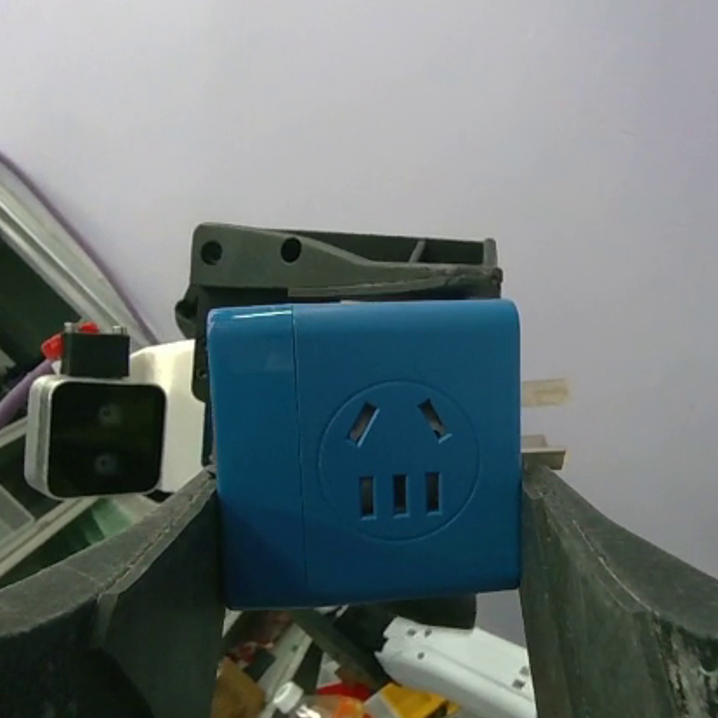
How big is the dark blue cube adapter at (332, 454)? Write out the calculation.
Actual span ≈ 5.6 cm
Opposite edges: (218, 459), (519, 447)
Span in pixels = √((519 − 218)² + (459 − 447)²) = 301 px
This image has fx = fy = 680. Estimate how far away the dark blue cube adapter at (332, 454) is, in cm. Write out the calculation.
Depth = focal length × actual span / span in pixels = 680 × 5.6 / 301 = 12.7 cm
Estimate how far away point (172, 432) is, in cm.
24.7
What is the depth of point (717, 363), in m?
0.609
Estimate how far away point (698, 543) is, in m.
0.676
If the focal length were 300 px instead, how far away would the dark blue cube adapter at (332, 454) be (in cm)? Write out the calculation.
Depth = focal length × actual span / span in pixels = 300 × 5.6 / 301 = 5.6 cm
